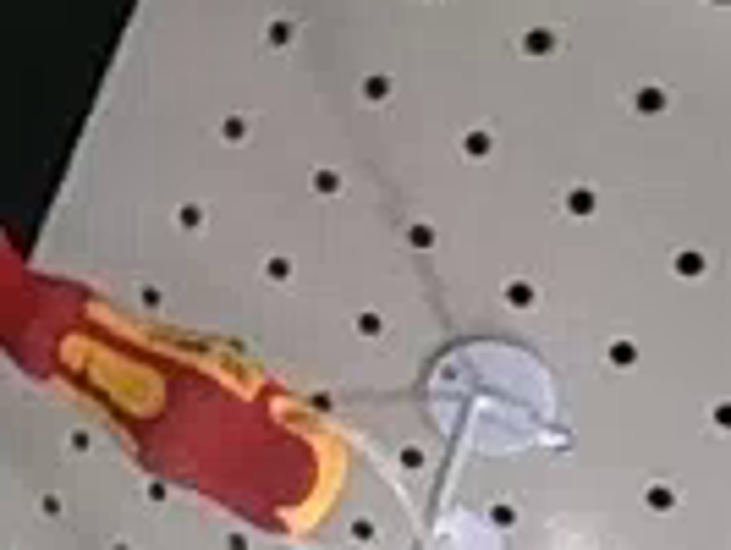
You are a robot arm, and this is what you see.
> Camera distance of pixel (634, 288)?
0.311 m.
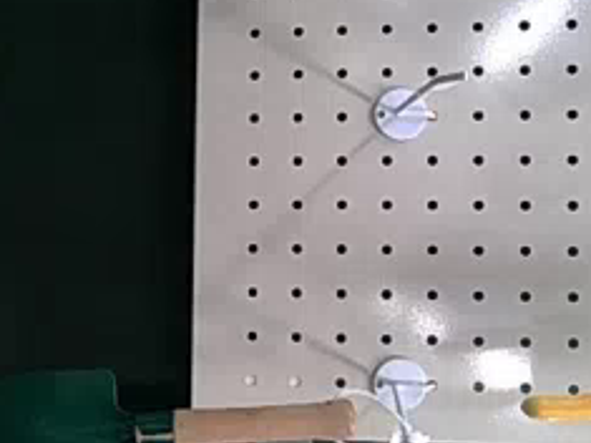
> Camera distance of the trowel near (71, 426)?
0.266 m.
